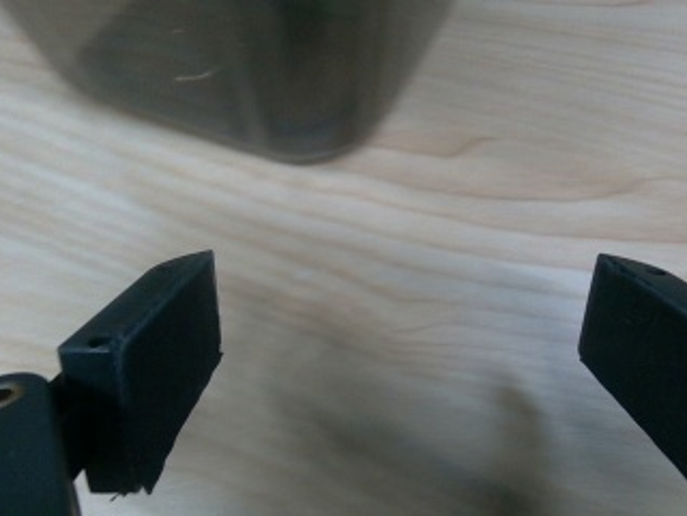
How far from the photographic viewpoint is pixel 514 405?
0.11 metres

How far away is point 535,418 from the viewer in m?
0.11

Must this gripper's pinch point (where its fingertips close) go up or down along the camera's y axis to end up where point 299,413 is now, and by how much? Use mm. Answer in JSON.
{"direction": "down", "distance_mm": 31}

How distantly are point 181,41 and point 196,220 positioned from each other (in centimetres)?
8.7

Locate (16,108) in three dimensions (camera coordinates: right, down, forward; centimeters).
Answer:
(-11.8, -5.4, 16.9)

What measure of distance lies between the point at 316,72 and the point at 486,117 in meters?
0.06

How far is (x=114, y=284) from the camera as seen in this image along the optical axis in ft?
0.43

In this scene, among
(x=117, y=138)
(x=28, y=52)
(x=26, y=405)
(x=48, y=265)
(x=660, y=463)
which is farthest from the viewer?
(x=28, y=52)

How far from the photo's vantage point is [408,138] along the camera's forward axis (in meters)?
0.15

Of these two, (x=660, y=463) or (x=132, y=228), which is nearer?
(x=660, y=463)

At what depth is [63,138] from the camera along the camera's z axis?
0.16 meters

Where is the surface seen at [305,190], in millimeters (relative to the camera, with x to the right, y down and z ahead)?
(-12, -21, 146)

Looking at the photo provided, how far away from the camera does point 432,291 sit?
12.7 centimetres

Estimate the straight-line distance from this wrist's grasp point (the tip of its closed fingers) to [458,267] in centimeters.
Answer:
2.8

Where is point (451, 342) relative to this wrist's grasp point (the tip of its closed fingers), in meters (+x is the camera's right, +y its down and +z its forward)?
(0.017, 0.015, 0.008)

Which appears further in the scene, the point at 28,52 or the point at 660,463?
the point at 28,52

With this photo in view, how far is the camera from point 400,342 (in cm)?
12.0

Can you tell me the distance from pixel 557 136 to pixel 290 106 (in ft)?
0.30

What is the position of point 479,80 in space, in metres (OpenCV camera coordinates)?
(0.050, -0.064, 0.168)

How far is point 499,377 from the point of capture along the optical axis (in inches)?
4.54

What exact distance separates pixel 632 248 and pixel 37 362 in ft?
0.54

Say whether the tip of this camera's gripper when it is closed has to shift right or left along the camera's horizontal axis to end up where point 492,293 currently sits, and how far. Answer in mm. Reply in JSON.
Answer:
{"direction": "right", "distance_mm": 29}

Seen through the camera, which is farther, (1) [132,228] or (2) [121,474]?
(1) [132,228]

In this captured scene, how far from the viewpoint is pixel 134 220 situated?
14.3 centimetres

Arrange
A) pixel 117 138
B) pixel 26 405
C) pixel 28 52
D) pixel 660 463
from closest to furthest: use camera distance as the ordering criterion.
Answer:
1. pixel 26 405
2. pixel 660 463
3. pixel 117 138
4. pixel 28 52

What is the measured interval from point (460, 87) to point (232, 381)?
12.6 centimetres

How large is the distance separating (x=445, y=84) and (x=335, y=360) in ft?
0.35
